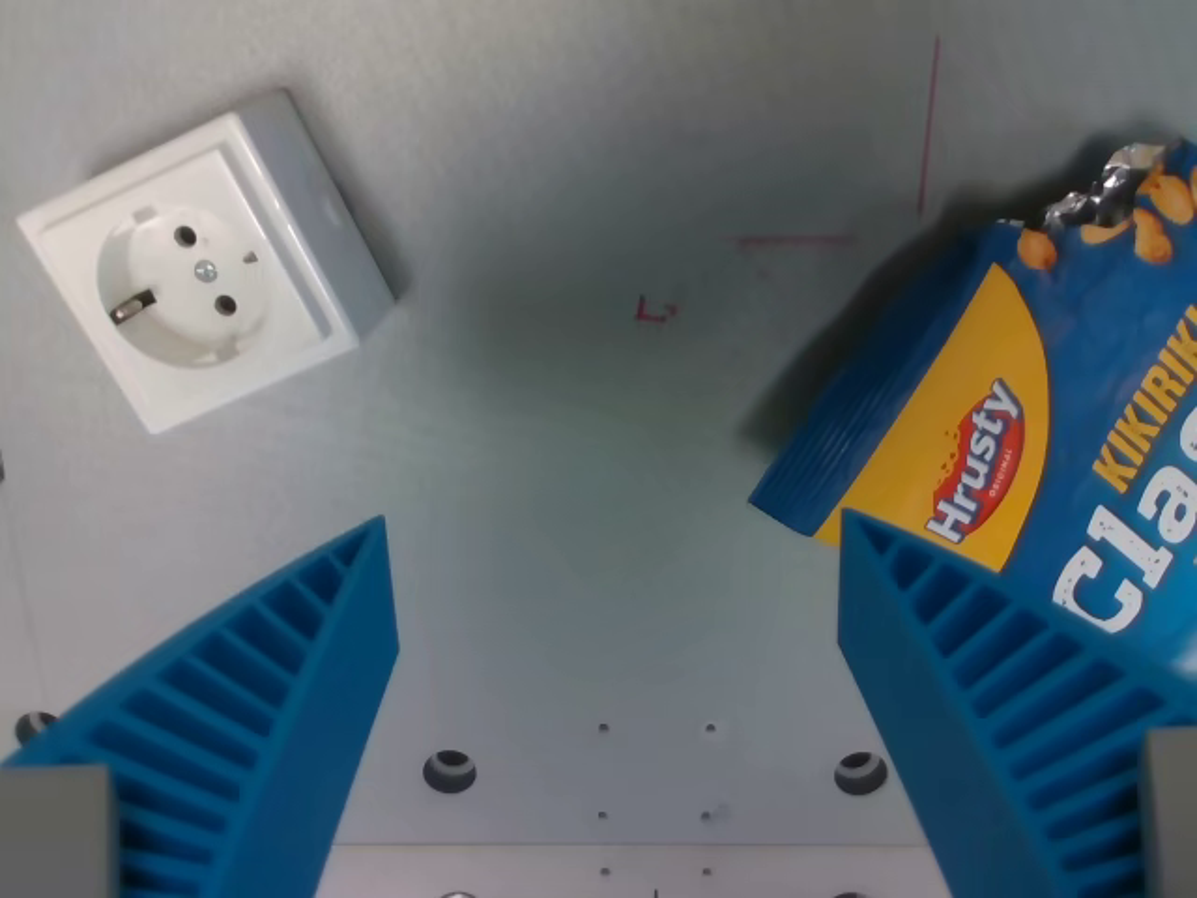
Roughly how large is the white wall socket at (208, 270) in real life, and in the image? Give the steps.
Physical size ≈ 7.2 cm
Opposite edges: (86, 332), (342, 204)
Apparent size = √((342 − 86)² + (332 − 204)²) = 286 px
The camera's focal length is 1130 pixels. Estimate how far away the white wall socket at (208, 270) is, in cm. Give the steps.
Depth = focal length × physical size ÷ apparent size = 1130 × 7.2 ÷ 286 = 28.4 cm
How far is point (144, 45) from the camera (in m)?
0.30
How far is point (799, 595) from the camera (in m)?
0.36
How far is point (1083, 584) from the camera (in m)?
0.32
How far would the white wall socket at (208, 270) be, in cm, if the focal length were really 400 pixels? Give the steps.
Depth = focal length × physical size ÷ apparent size = 400 × 7.2 ÷ 286 = 10.1 cm
